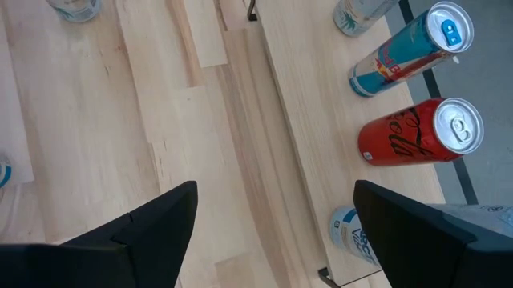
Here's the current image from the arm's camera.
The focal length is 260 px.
- Seen from the camera, would moving leftward make the gripper's sideways miss of the white can at [357, 13] worse?
= yes
- Coming at the white can at [357, 13] from the side nearest the gripper: is that from the right or left in the image?
= left
- Which half of the photo, left or right, would you crop off to keep the blue can at [435, 37]?
= left
- If the white canned beverage at [346, 231] were mistakenly moved to exactly where the blue can at [435, 37] is, would it shift to the right or left?
= right
- Which side of the frame should the arm head for if it wants to avoid the red can at [431, 132]: right or left?
= left
- Which is nearer to bumping into the top border of the picture: the red can at [431, 132] or the white can at [357, 13]?
= the white can
